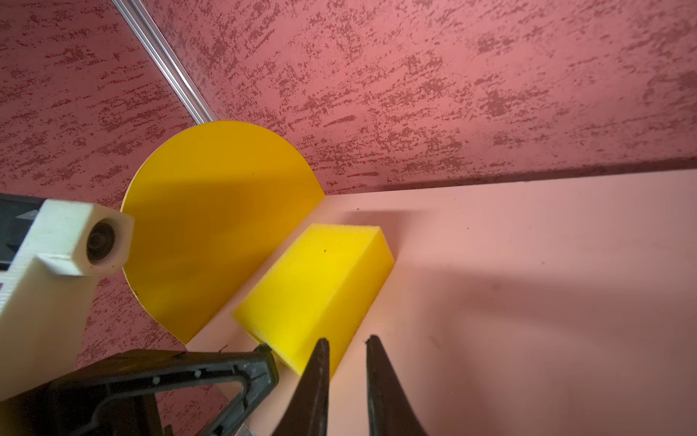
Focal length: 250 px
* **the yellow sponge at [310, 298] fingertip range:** 0.043 metres.
